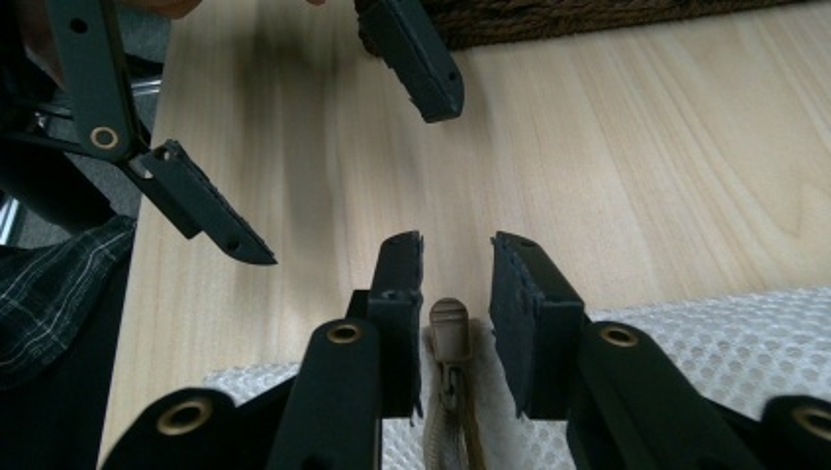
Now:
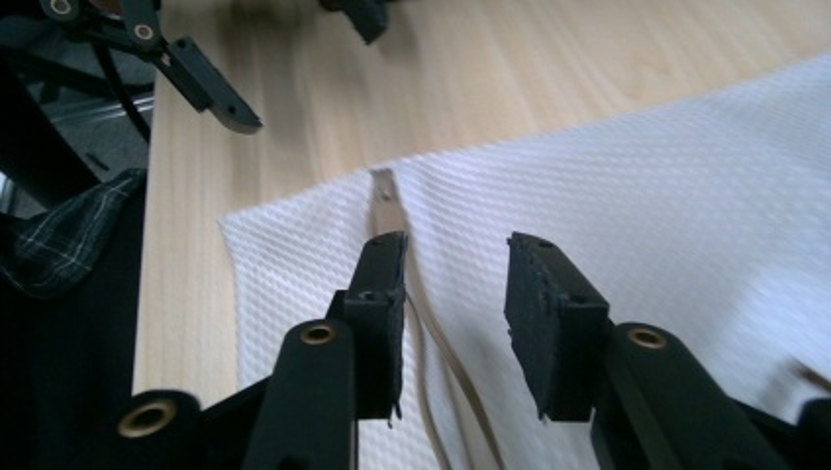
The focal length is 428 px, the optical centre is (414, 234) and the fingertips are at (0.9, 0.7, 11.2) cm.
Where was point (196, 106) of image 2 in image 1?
[185, 233]
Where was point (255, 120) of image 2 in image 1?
[267, 256]
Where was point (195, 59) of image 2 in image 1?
[181, 176]
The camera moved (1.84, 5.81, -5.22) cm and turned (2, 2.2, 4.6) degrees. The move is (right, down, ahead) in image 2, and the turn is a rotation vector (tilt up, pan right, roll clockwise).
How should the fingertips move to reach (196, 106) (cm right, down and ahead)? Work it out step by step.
Match in image 1: (185, 233)
Lens distortion: small
With the camera's turn undone = (185, 233) rotated by (-2, -2.2, -4.6) degrees = (164, 268)
Shift in y = 268 - 106 = 162 px
Pixels from centre = 268 - 234 = 34 px
Depth = (focal length · move down - pixels from centre · move ahead) / shift = (428 · 5.81 - 34 · (-5.22)) / 162 = (2486.68 - (-177.48)) / 162 = 2664.16 / 162 = 16.4 cm
Right of the camera = (x - centre x) · depth / focal length = (196 - 414) · 16.4 / 428 = -8.4 cm
Down from the camera = (y - centre y) · depth / focal length = (106 - 234) · 16.4 / 428 = -4.9 cm
From the fingertips = (right, down, depth) - fingertips = (-8.4, -4.9, 16.4) - (0.9, 0.7, 11.2) = (-9.3, -5.6, 5.2) cm
Would the fingertips close on that exact spot? no
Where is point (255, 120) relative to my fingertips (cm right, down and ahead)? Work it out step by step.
Match in image 1: (267, 256)
Lens distortion: small
With the camera's turn undone = (267, 256) rotated by (-2, -2.2, -4.6) degrees = (251, 284)
Shift in y = 284 - 120 = 164 px
Pixels from centre = 284 - 234 = 50 px
Depth = (focal length · move down - pixels from centre · move ahead) / shift = (428 · 5.81 - 50 · (-5.22)) / 164 = (2486.68 - (-261)) / 164 = 2747.68 / 164 = 16.8 cm
Right of the camera = (x - centre x) · depth / focal length = (255 - 414) · 16.8 / 428 = -6.2 cm
Down from the camera = (y - centre y) · depth / focal length = (120 - 234) · 16.8 / 428 = -4.5 cm
From the fingertips = (right, down, depth) - fingertips = (-6.2, -4.5, 16.8) - (0.9, 0.7, 11.2) = (-7.1, -5.2, 5.6) cm
Would the fingertips close on that exact spot? no
